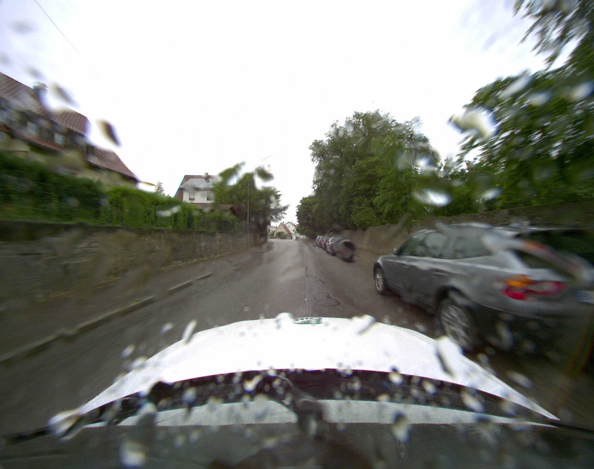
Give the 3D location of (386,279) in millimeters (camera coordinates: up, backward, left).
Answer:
(-1109, -5344, -2041)

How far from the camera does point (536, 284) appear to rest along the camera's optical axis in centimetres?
226

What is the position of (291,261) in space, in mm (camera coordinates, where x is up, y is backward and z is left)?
(-1658, -13353, 590)

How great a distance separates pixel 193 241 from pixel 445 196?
13.4m

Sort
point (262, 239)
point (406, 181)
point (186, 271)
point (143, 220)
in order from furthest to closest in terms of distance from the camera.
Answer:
1. point (262, 239)
2. point (406, 181)
3. point (186, 271)
4. point (143, 220)

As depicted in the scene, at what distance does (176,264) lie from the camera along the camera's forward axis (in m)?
10.1

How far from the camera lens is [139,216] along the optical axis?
833cm

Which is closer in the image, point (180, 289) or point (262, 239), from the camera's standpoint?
point (180, 289)

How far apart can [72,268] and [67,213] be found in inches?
73.8

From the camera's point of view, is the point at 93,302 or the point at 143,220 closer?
the point at 93,302

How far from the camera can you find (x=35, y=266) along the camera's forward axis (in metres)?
4.82

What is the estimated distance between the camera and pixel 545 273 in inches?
90.5

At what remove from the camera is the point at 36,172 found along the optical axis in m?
5.73

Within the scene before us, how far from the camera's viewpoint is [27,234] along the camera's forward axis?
15.4 feet

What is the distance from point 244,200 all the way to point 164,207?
16.0 meters

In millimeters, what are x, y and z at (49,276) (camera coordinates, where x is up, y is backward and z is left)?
(-979, -5067, 5743)

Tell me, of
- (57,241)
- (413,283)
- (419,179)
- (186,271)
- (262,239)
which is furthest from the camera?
(262,239)

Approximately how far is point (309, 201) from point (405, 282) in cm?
5846

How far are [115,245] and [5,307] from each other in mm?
2854

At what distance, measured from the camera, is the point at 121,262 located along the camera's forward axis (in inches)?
279

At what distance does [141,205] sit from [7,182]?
400cm

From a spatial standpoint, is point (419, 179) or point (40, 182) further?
point (419, 179)

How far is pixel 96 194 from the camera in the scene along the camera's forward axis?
7328 mm
